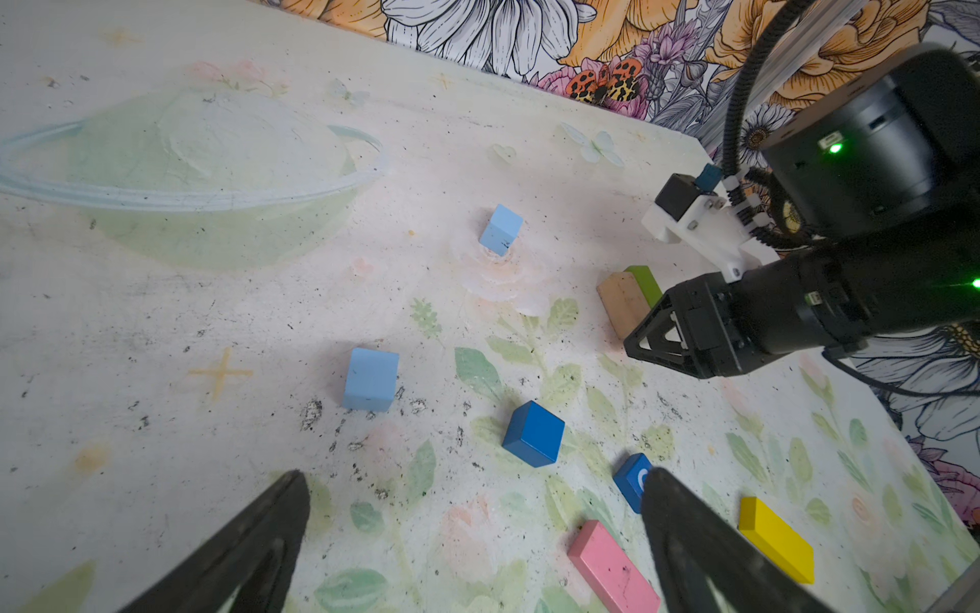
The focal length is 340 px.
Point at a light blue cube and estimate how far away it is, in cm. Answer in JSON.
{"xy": [372, 373], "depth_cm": 22.0}
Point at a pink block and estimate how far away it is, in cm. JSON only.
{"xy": [600, 560], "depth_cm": 23.2}
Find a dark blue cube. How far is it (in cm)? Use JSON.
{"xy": [536, 430], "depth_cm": 24.3}
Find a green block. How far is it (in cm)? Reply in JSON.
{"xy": [641, 271], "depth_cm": 38.0}
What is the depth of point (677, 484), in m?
0.08
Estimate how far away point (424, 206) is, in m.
0.35
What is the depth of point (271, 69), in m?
0.36
